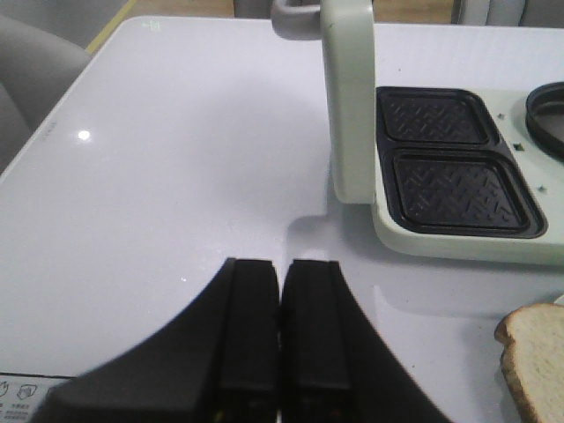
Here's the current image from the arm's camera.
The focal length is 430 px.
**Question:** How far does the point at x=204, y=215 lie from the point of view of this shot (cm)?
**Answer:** ~47.0 centimetres.

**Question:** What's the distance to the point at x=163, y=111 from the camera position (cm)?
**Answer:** ~62.1 centimetres.

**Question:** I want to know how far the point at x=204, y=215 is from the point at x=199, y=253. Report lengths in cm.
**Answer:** ~5.2 centimetres.

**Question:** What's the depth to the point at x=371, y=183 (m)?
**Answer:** ~0.342 metres.

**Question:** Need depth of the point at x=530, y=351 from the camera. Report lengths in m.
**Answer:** ~0.336 metres.

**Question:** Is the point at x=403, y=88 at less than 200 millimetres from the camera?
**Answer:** No.

